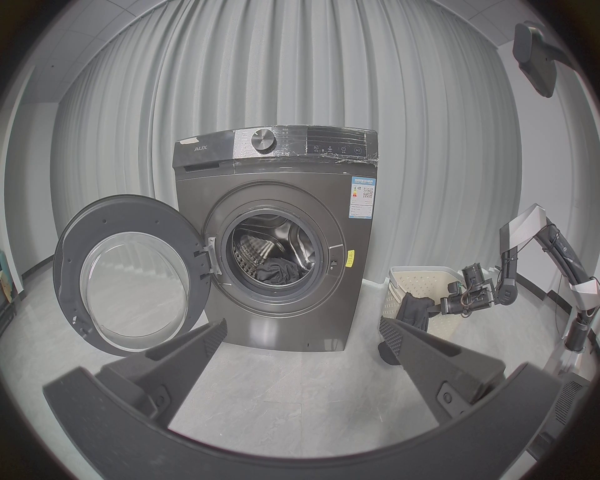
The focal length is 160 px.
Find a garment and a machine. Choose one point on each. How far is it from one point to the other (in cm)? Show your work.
Garment: at (276, 270), depth ≈ 63.4 cm
Machine: at (263, 247), depth ≈ 71.6 cm
Offset across the image ≈ 11.0 cm
Depth offset = 71.6 - 63.4 = 8.2 cm
Straight-line distance = sqrt(offset across the image^2 + depth offset^2) = sqrt(11.0^2 + 8.2^2) = 13.7 cm
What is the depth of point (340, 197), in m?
0.412
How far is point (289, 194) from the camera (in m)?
0.423
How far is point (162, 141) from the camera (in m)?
0.787
